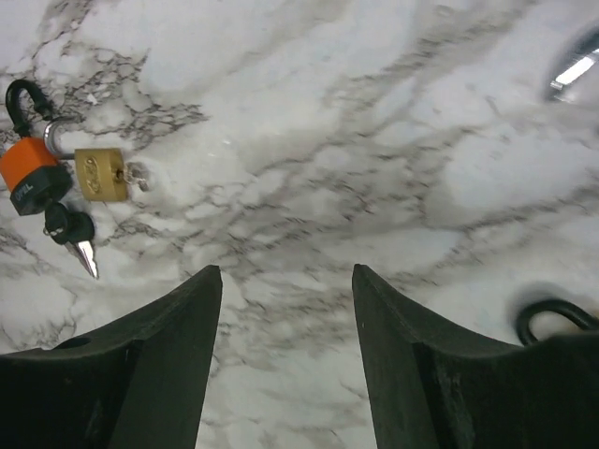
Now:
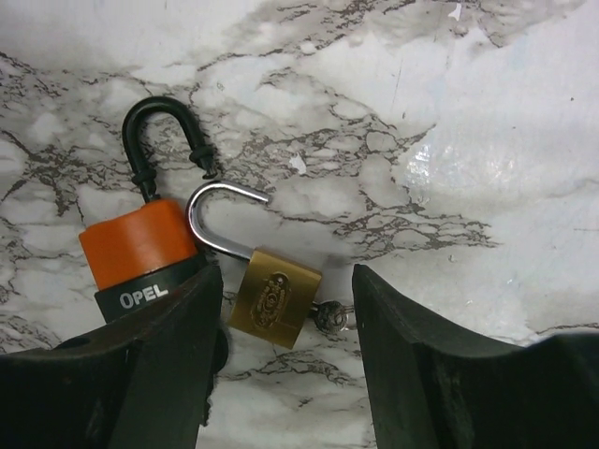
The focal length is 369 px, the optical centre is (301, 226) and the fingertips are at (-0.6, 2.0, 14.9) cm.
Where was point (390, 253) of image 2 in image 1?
[153, 141]
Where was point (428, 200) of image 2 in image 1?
[161, 99]
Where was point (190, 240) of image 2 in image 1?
[49, 157]
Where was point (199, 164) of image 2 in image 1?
[39, 112]
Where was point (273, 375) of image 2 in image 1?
[120, 238]
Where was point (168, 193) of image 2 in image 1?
[38, 135]
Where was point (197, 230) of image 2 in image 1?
[52, 151]
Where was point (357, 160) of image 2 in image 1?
[118, 86]
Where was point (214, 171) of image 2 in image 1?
[49, 115]
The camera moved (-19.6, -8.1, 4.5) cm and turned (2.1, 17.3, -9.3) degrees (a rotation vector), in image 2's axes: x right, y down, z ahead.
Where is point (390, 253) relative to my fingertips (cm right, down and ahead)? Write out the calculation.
Same point in image 1: (153, 141)
Lens distortion: small
Corrected for the turn = (153, 141) rotated by (-2.1, -17.3, 9.3) degrees = (23, 104)
Disparity in x = 23 - 390 = -367 px
Pixels from centre = 23 - 301 = -278 px
Depth = (focal length * move right - pixels from centre * move ahead) / disparity = (369 * (-19.6) - (-278) * 4.5) / (-367) = (-7232.4 - (-1251)) / (-367) = -5981.4 / (-367) = 16.3 cm
Right of the camera = (x - centre x) * depth / focal length = (390 - 301) * 16.3 / 369 = 3.9 cm
Down from the camera = (y - centre y) * depth / focal length = (253 - 226) * 16.3 / 369 = 1.2 cm
Offset = (right, down, depth) - fingertips = (3.9, 1.2, 16.3) - (-0.6, 2.0, 14.9) = (4.5, -0.8, 1.4) cm
Between the fingers? maybe
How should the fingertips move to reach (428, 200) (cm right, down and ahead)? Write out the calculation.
Same point in image 1: (161, 99)
Lens distortion: small
Corrected for the turn = (161, 99) rotated by (-2.1, -17.3, 9.3) degrees = (43, 59)
Disparity in x = 43 - 428 = -385 px
Pixels from centre = 43 - 301 = -258 px
Depth = (focal length * move right - pixels from centre * move ahead) / disparity = (369 * (-19.6) - (-258) * 4.5) / (-385) = (-7232.4 - (-1161)) / (-385) = -6071.4 / (-385) = 15.8 cm
Right of the camera = (x - centre x) * depth / focal length = (428 - 301) * 15.8 / 369 = 5.4 cm
Down from the camera = (y - centre y) * depth / focal length = (200 - 226) * 15.8 / 369 = -1.1 cm
Offset = (right, down, depth) - fingertips = (5.4, -1.1, 15.8) - (-0.6, 2.0, 14.9) = (6.0, -3.1, 0.9) cm
Between the fingers? no
